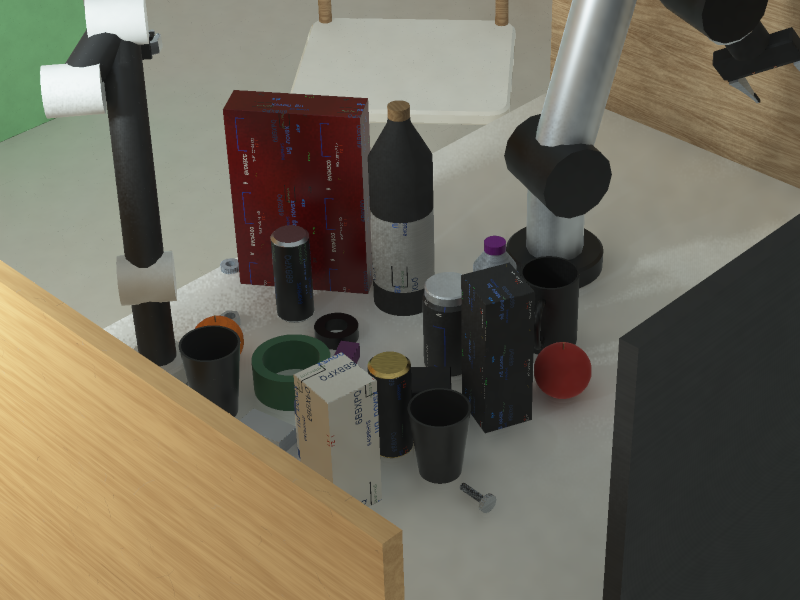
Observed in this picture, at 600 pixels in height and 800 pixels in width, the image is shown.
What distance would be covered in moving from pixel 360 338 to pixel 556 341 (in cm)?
27.2

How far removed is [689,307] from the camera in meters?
1.349

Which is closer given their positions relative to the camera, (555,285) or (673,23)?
(555,285)

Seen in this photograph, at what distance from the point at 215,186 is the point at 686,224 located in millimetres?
1635

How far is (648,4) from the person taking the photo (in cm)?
258.9

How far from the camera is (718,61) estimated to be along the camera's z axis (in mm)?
2330

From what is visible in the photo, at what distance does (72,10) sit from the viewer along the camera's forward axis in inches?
158.37

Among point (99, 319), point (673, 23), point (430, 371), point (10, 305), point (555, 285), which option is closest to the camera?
point (10, 305)

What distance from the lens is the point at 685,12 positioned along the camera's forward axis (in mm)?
2205

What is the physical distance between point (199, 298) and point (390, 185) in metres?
0.358

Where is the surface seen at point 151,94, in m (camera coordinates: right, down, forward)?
(-0.649, -0.537, 4.217)

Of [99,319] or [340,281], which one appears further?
[99,319]

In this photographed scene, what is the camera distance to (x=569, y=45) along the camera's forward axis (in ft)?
7.089

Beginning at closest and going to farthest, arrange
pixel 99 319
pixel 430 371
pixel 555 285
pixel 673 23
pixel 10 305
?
pixel 10 305, pixel 430 371, pixel 555 285, pixel 673 23, pixel 99 319

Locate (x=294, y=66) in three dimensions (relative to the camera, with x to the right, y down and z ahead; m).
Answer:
(-0.283, -0.626, 4.326)

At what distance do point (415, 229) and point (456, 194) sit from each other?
1.171ft

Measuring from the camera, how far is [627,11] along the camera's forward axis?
213.2 centimetres

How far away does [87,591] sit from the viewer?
1.606 m

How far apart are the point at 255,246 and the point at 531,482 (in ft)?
1.892

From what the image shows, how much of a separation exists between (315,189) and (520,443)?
0.470 metres

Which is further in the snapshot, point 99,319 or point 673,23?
point 99,319

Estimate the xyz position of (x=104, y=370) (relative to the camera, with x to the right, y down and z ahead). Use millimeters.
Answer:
(-248, 59, 1356)

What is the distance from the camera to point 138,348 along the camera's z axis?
2.138m
